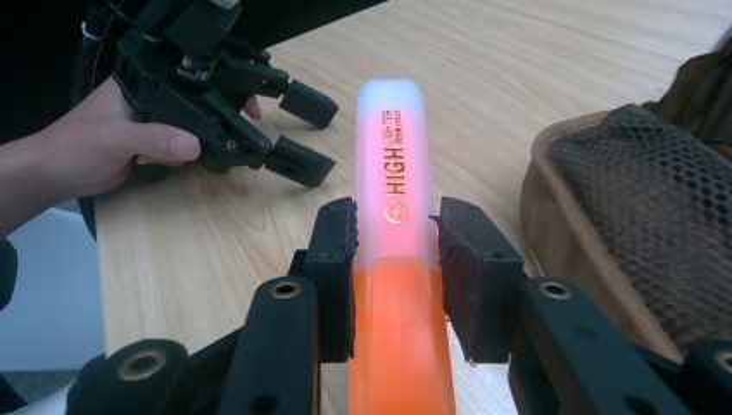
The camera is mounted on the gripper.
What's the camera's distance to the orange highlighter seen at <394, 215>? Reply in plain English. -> Looks like 0.092 meters.
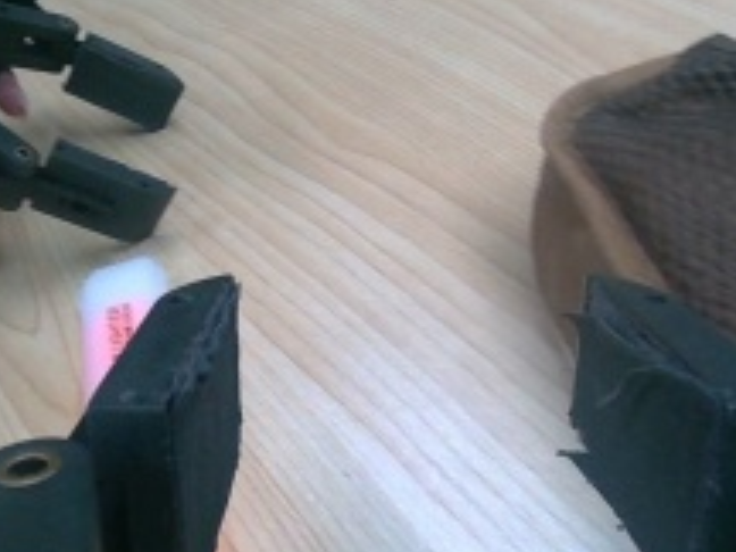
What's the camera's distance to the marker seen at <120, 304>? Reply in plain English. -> Looks like 0.207 meters.
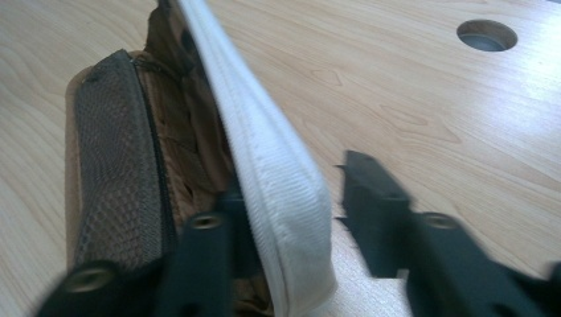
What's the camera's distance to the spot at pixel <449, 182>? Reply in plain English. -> Looks like 0.185 meters.
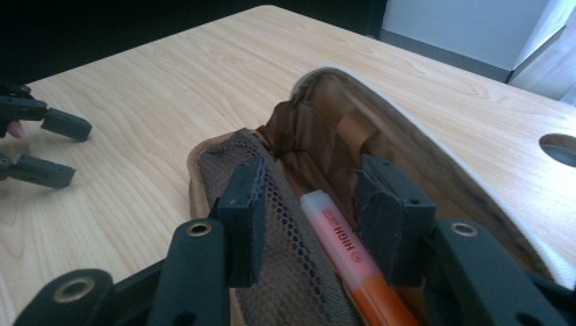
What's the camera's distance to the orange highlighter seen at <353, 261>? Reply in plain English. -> Looks like 0.194 meters.
